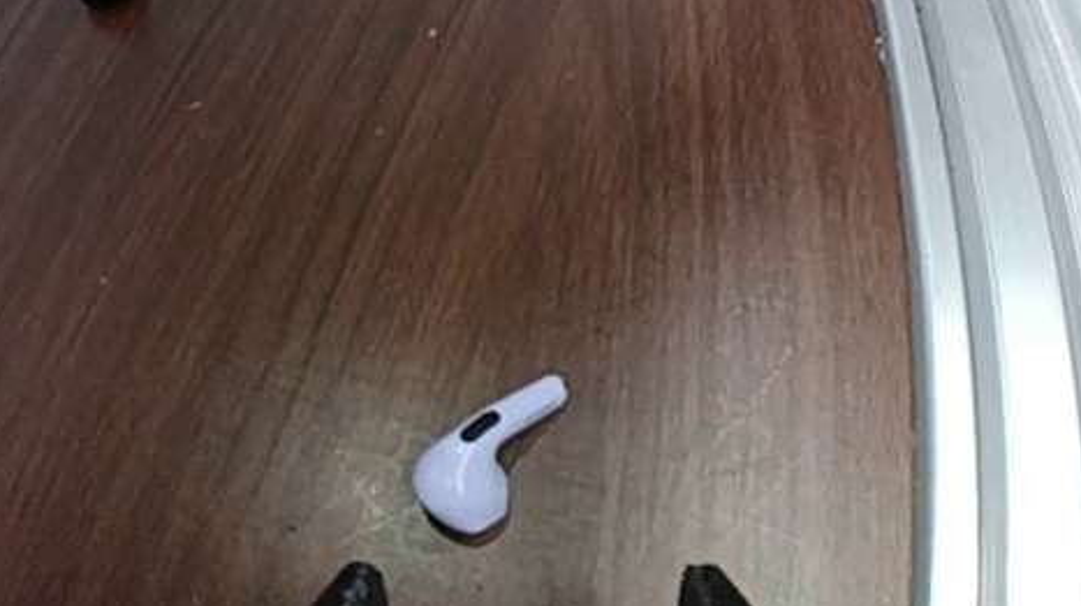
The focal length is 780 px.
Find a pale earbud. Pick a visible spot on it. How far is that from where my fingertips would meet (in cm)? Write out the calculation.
Where the fingertips would meet: pixel (533, 603), depth: about 9.3 cm
Pale earbud: pixel (461, 482), depth: about 11.9 cm
Forward = object depth - fingertip depth = 11.9 - 9.3 = 2.6 cm
Right of the fingertips: about -1.1 cm
Down from the fingertips: about -0.8 cm
Straight-line distance = sqrt(forward^2 + right^2 + down^2) = sqrt(2.6^2 + (-1.1)^2 + (-0.8)^2) = 2.9 cm
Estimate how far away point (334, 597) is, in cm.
8.1
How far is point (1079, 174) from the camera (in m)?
0.176
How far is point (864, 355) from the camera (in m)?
0.145
